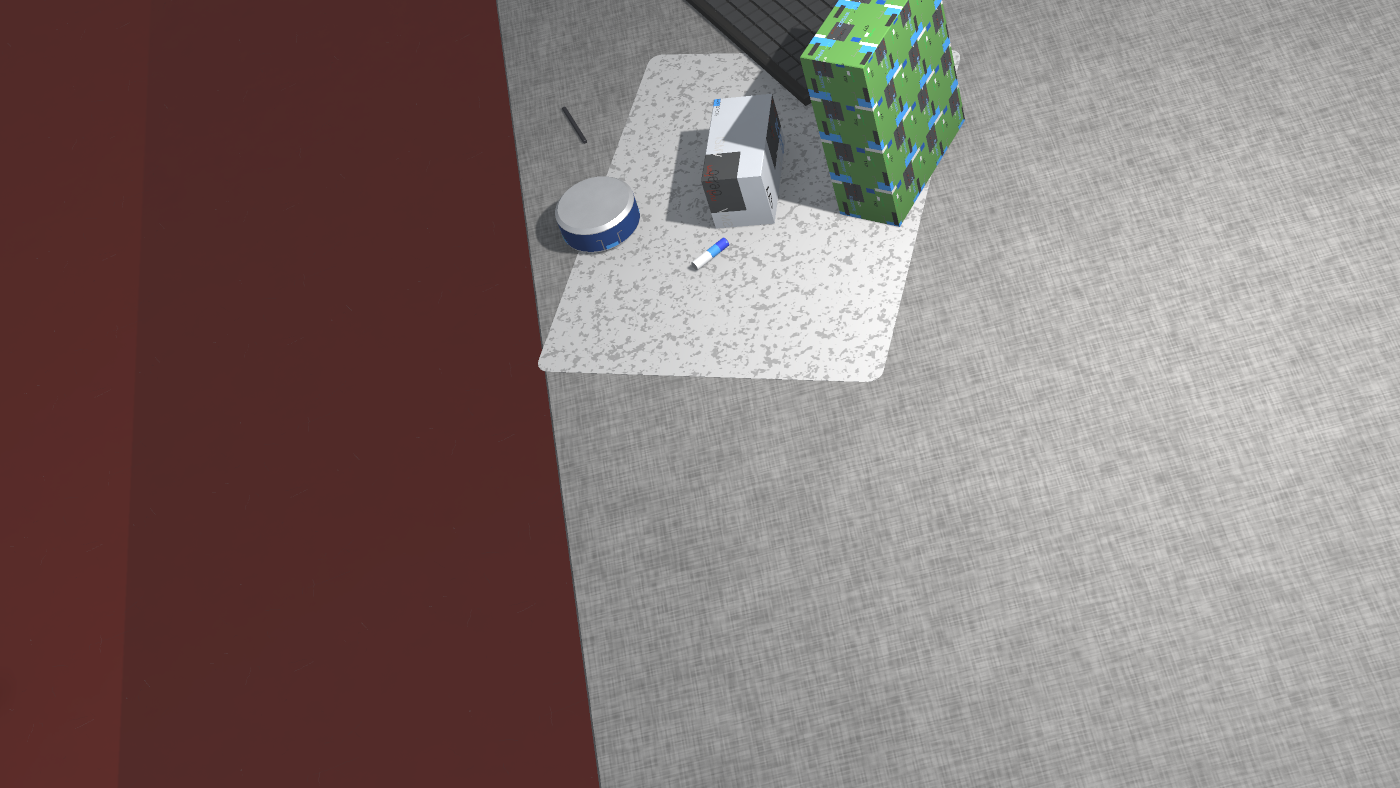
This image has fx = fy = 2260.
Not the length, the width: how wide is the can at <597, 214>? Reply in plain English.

To fit around the can at <597, 214>, the fingers should spread 0.08 meters.

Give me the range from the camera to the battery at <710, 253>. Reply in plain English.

The estimated depth of the battery at <710, 253> from the camera is 2.30 meters.

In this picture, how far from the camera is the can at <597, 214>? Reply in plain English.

The camera sees the can at <597, 214> at a depth of 2.34 meters.

